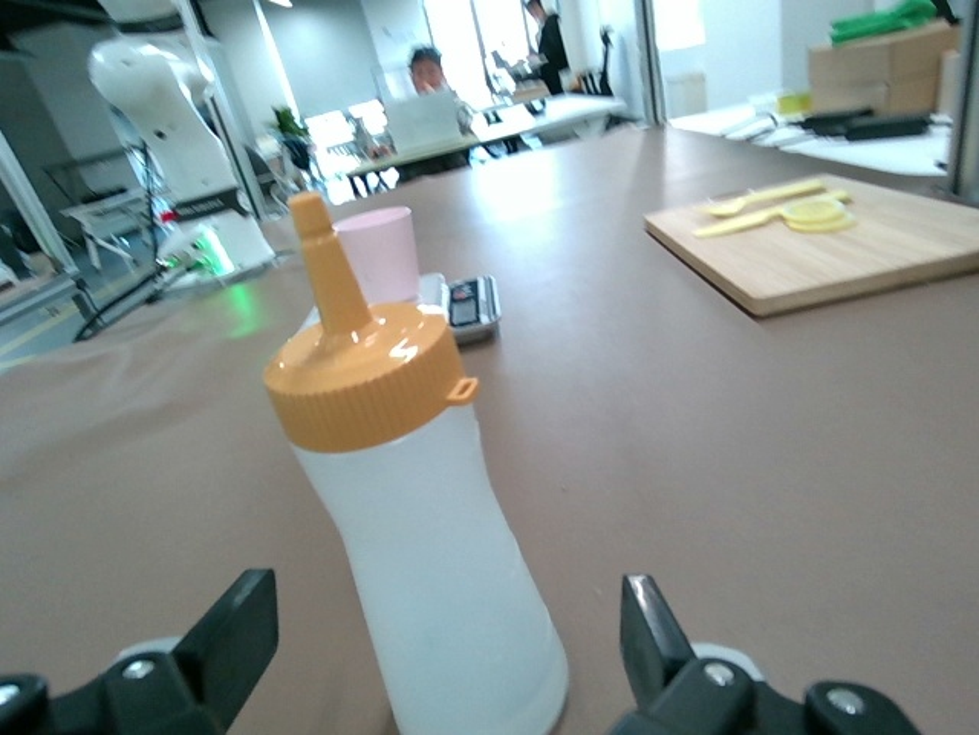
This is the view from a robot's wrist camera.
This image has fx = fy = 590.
Question: Quick one: is the orange cap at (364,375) leftward of the tool tip?
Answer: Yep.

Question: I'm aiming for the cup: left or right from here?
Answer: Left.

Question: For the orange cap, give the up-or-down offset from the gripper's boresight in the wrist image. [m] A rough figure will do.
Answer: Up 0.06 m.

Question: In gripper-forward terms, how far away is the cup from the tips? [m] A rough figure will do.
Answer: 0.40 m.

